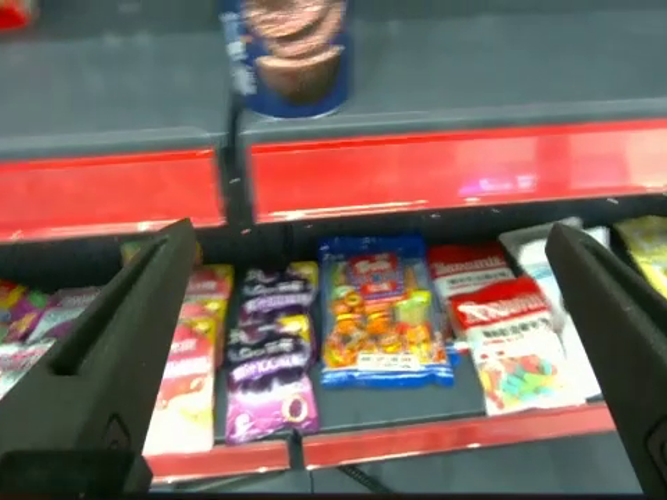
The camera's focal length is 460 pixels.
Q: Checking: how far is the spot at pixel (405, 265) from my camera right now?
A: 64.3 cm
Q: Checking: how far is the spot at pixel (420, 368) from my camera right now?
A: 54.4 cm
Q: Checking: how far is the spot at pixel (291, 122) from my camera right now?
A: 23.0 cm
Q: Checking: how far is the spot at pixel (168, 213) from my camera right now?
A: 23.3 cm
